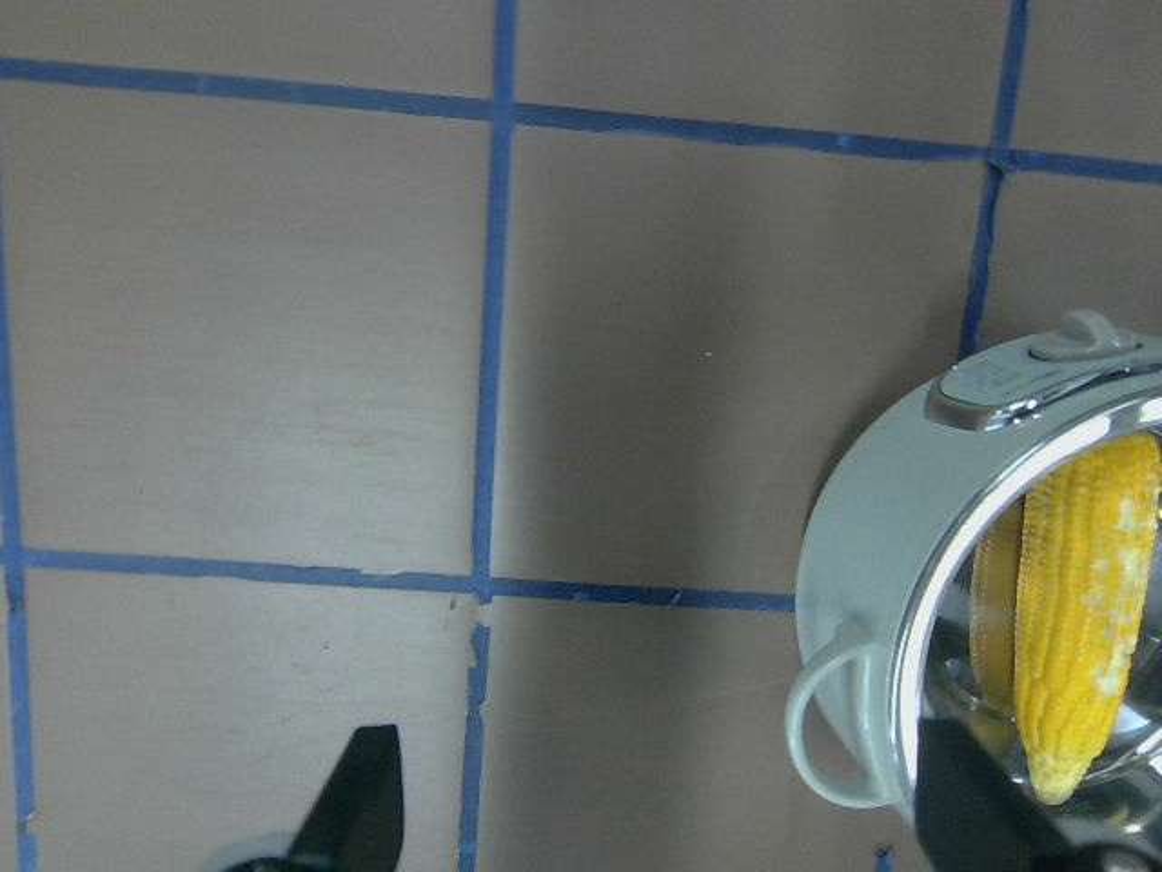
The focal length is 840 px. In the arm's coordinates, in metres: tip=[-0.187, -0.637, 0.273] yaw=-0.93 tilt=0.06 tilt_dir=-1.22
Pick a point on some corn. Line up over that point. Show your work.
Corn: pixel (1092, 513)
Going straight down, the gripper lands at: (583, 481)
Gap right in the picture ≈ 0.211 m
Gap up in the picture ≈ -0.004 m
Picture right, in the arm's axes = (cos(yaw), sin(yaw)) = (cos(-0.93), sin(-0.93)) = (0.598, -0.802)
Picture up, in the arm's axes = (-sin(yaw), cos(yaw)) = (0.802, 0.598)
Move = gap right · picture right + gap up · picture up = 0.211 · (0.598, -0.802) + (-0.004) · (0.802, 0.598) = (0.123, -0.172) m
Goal = tip + move = (-0.187, -0.637) + (0.123, -0.172) = (-0.064, -0.809) m
Distance to move = √(0.123² + (-0.172)²) = 0.211 m
Lined up before the move (within 0.02 m)? 0.211 ≥ 0.02, so no
